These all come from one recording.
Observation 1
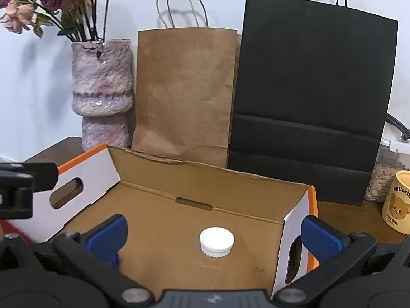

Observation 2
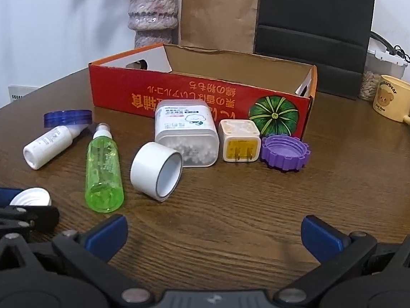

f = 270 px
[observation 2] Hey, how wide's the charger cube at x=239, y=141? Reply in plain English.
To grasp the charger cube at x=239, y=141, the gripper must open about 4.1 cm.
